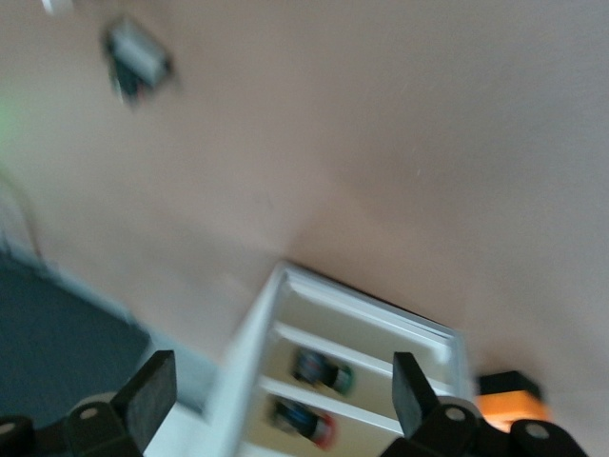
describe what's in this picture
A blurry, tilted view past black gripper parts shows a white shelf unit with a couple of dark items in it, a black and orange object to its right, a plain pale surface behind, and a dark panel at left.
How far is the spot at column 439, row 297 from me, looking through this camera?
48.7 cm
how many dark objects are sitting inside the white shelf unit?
There are two dark objects in the shelf unit.
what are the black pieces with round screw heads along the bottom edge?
They look like the gripper's own fingers or jaws.
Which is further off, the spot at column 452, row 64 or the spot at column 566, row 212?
The spot at column 566, row 212
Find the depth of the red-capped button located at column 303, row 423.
42.0 cm
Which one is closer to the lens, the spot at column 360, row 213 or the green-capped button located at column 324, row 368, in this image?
The spot at column 360, row 213
